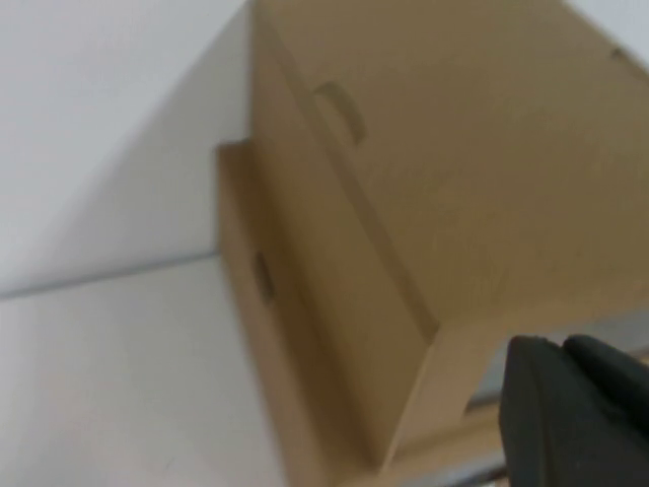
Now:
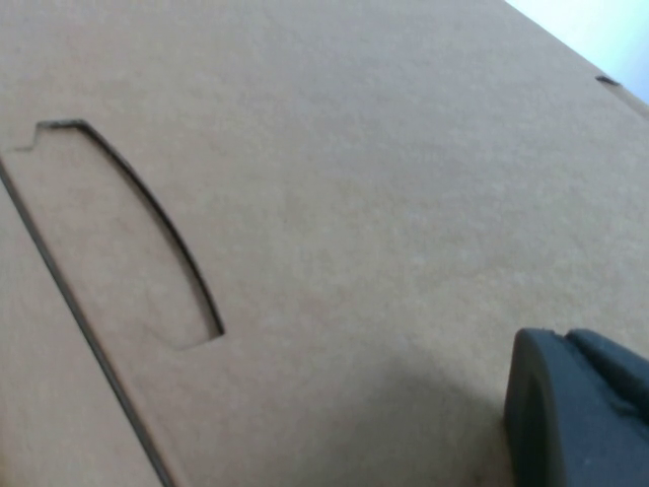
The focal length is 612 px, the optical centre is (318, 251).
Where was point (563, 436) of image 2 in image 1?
on the gripper
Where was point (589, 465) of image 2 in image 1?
on the gripper
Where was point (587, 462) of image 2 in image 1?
on the gripper
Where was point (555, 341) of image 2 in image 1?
on the gripper
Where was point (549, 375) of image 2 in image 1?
on the gripper
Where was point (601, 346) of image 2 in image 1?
on the gripper
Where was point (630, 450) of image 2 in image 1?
on the gripper
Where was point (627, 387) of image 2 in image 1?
on the gripper
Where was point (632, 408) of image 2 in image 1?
on the gripper
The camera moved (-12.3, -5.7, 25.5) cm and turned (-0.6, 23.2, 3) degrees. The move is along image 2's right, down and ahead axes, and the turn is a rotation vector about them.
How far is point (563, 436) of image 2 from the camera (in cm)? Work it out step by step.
Same point in image 1: it moves with the camera, so can't triangulate
Depth by eye ≈ 7.3 cm
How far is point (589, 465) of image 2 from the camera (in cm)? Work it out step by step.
Same point in image 1: it moves with the camera, so can't triangulate
Depth by eye ≈ 6.5 cm
